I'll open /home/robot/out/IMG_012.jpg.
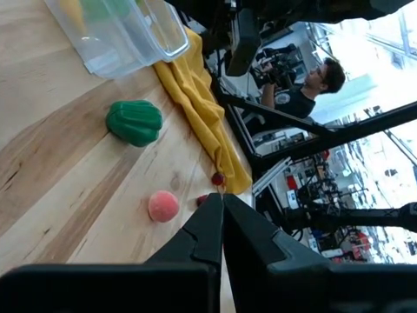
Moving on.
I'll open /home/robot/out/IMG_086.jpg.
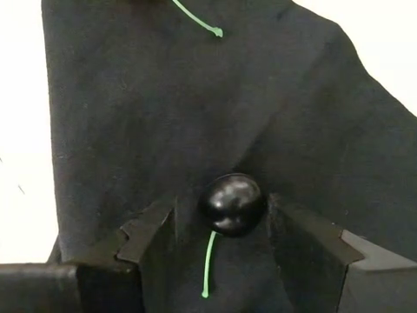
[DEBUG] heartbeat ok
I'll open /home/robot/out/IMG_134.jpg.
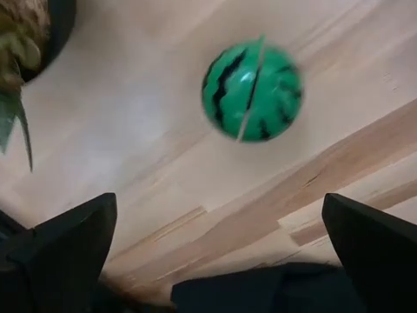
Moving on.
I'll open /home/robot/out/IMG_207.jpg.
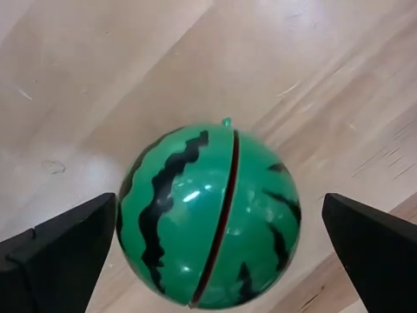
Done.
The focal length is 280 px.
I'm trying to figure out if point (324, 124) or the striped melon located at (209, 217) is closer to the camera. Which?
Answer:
the striped melon located at (209, 217)
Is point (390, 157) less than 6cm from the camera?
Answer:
no
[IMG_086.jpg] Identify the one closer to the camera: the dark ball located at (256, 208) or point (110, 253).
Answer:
point (110, 253)
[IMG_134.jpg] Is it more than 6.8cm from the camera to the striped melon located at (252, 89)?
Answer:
yes
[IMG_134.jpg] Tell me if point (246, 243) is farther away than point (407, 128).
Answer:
yes
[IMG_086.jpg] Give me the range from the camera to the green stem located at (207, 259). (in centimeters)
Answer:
12.0cm
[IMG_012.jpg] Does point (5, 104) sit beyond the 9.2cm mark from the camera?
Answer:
yes
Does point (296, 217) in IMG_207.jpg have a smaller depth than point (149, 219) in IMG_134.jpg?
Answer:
yes
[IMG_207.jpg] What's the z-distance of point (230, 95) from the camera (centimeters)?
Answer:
11.6cm
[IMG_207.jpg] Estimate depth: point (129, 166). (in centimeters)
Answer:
12.3cm
